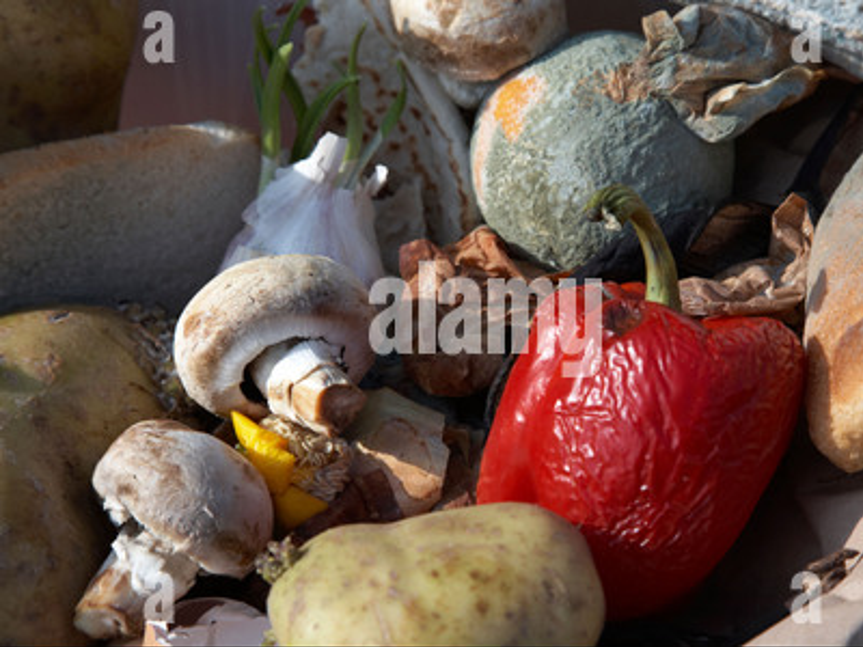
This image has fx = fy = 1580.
<question>The mushroom cap seen at [266, 324] — depth?
(A) 80.9 cm
(B) 278.9 cm
(C) 43.5 cm
(D) 150.2 cm</question>
<answer>(C)</answer>
<question>Report the depth value at the wrinkled red bell pepper seen at [646, 425].
(A) 192.7 cm
(B) 39.9 cm
(C) 18.2 cm
(D) 87.7 cm</question>
<answer>(B)</answer>
<question>Check which of the white button mushroom seen at [171, 522] and the point at [738, 221] is farther from the camera.
(A) the white button mushroom seen at [171, 522]
(B) the point at [738, 221]</question>
<answer>(B)</answer>
<question>What's the length of the vector from the wrinkled red bell pepper seen at [646, 425] to the yellow pepper piece seen at [266, 451]?
(A) 10.5 cm
(B) 17.0 cm</question>
<answer>(A)</answer>
<question>Estimate the real-world distance between the mushroom cap seen at [266, 324] and the white button mushroom seen at [171, 522].
(A) 1.1 cm
(B) 3.7 cm
(C) 2.1 cm
(D) 6.7 cm</question>
<answer>(D)</answer>
<question>Depth estimate for the yellow pepper piece seen at [266, 451], please.
(A) 19.9 cm
(B) 43.1 cm
(C) 93.1 cm
(D) 201.3 cm</question>
<answer>(B)</answer>
